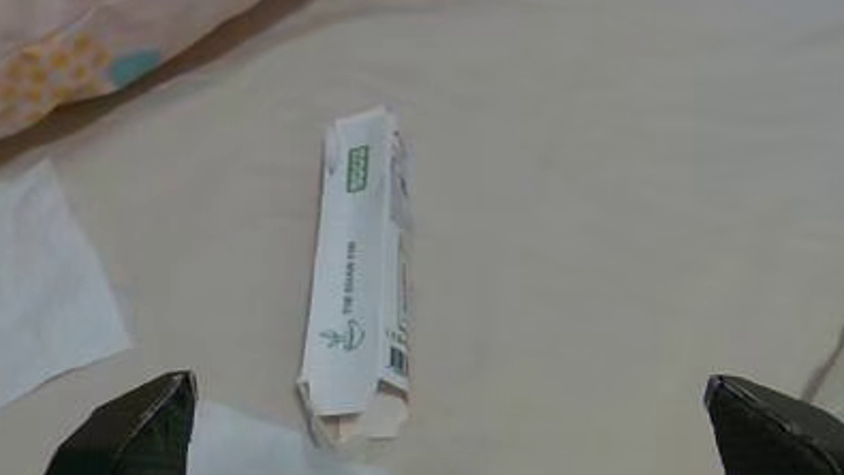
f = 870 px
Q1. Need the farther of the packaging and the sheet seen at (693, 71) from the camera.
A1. The sheet.

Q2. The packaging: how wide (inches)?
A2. 1.5 inches.

